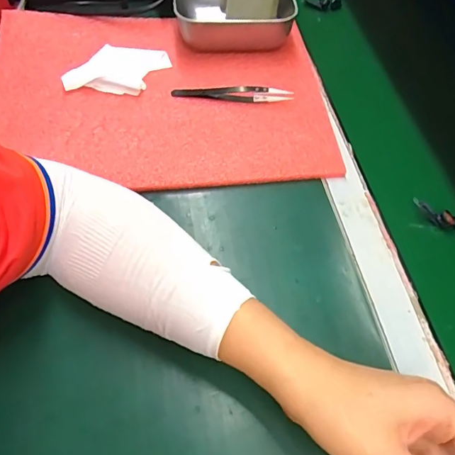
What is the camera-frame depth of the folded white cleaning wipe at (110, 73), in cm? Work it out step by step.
Edge pixels: (61, 80), (171, 62)
Real size across the view ~ 11.8 cm
Apparent size = sqrt((171 - 61)**2 + (80 - 62)**2) = 111 px
Focal length ~ 430 px
Depth = focal length * real size / apparent size = 430 * 11.8 / 111 = 45.7 cm
